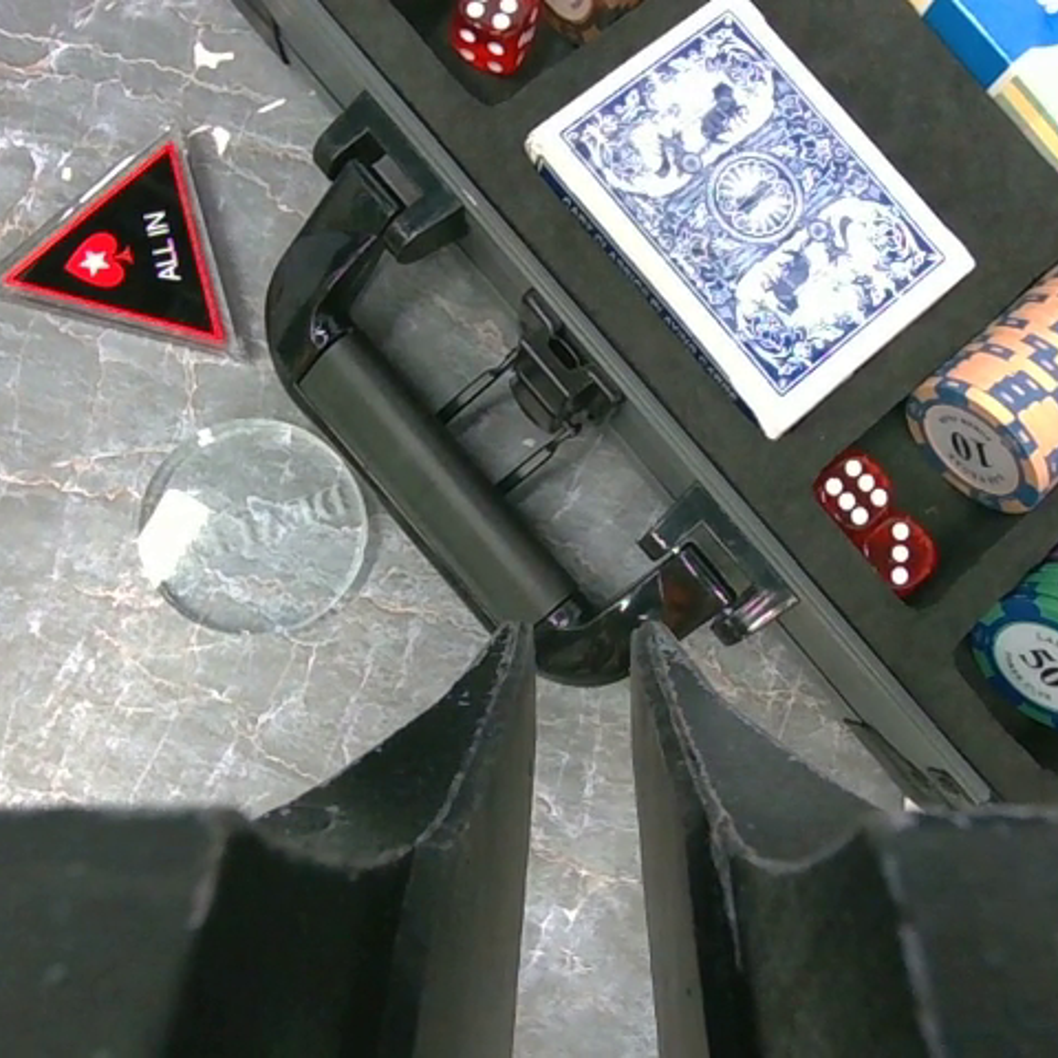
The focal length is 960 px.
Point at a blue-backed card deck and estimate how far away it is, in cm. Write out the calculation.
Location: (787, 252)
Edge pixels: (627, 62), (876, 354)
Apparent size = √((876 - 627)² + (354 - 62)²) = 384 px
True size ≈ 8.9 cm
Distance from the camera = focal length × true size / apparent size = 960 × 8.9 / 384 = 22.2 cm
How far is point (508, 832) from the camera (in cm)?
9.6
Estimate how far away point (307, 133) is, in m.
0.27
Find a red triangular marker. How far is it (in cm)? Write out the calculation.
Location: (113, 265)
Edge pixels: (103, 321), (146, 150)
Apparent size = √((146 - 103)² + (321 - 150)²) = 176 px
True size ≈ 4.9 cm
Distance from the camera = focal length × true size / apparent size = 960 × 4.9 / 176 = 26.7 cm
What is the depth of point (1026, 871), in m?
0.03
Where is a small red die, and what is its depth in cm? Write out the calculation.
Location: (854, 483)
Edge pixels: (831, 465), (880, 519)
Apparent size = √((880 - 831)² + (519 - 465)²) = 73 px
True size ≈ 1.7 cm
Distance from the camera = focal length × true size / apparent size = 960 × 1.7 / 73 = 22.4 cm
